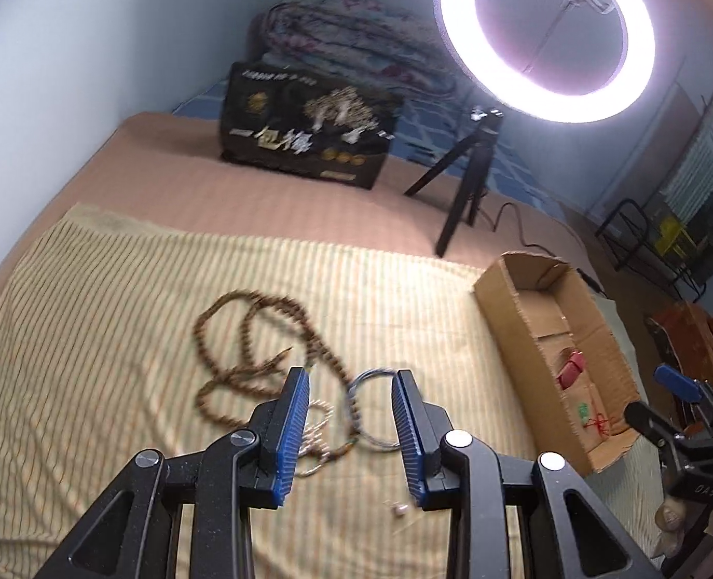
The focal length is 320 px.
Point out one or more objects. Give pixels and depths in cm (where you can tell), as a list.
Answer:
- black tripod (466,176): 37.7 cm
- black printed bag (306,120): 38.4 cm
- striped cloth (87,332): 20.7 cm
- pale bead strand (318,426)
- small pearl bead (399,509): 20.3 cm
- brown bead necklace (248,347)

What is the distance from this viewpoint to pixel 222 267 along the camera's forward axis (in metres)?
0.297

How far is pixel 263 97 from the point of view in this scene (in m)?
0.356

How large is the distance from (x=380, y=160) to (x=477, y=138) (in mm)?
139

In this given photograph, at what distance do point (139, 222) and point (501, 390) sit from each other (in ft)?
1.430

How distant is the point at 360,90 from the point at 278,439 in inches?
16.12

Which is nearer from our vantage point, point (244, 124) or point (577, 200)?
point (244, 124)

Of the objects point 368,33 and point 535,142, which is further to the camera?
point 535,142

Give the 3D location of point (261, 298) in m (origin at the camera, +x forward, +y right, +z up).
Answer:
(0.284, -0.087, -0.008)

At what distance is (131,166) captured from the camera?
35.2 cm

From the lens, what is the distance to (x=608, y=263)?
1.486 metres

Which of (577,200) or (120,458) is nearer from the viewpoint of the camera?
(120,458)

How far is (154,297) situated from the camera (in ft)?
0.828

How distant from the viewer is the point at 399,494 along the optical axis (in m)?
0.212

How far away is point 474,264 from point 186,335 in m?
0.369

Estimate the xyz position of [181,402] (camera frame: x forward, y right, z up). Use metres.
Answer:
(0.208, -0.133, -0.086)

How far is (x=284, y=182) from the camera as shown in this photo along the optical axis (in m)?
0.420

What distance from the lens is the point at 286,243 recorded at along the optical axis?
1.114ft
